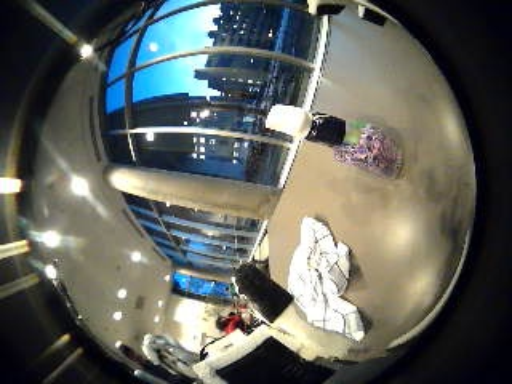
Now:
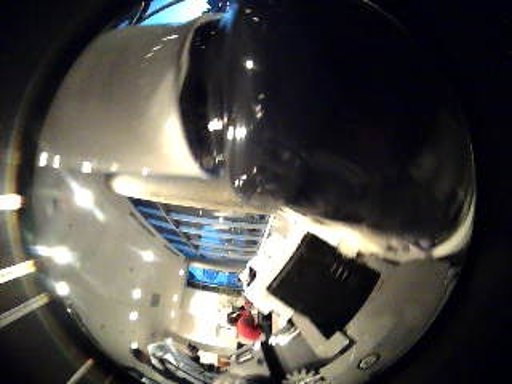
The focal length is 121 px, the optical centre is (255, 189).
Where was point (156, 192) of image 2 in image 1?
[154, 190]
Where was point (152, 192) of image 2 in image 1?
[150, 189]
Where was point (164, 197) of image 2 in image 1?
[161, 195]
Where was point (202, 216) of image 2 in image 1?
[194, 221]
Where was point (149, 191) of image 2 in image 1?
[147, 187]
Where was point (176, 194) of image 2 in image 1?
[175, 193]
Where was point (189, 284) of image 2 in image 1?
[175, 290]
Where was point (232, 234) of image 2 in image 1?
[222, 241]
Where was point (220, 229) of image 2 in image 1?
[210, 235]
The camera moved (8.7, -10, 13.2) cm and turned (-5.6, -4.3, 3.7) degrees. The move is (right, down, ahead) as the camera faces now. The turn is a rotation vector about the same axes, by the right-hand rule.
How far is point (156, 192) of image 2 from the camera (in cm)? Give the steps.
Same point in image 1: (154, 190)
Lens distortion: too large to triangulate
Estimated depth ≈ 166.9 cm
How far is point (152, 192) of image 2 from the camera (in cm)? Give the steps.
Same point in image 1: (150, 189)
Lens distortion: too large to triangulate
Estimated depth ≈ 167.1 cm
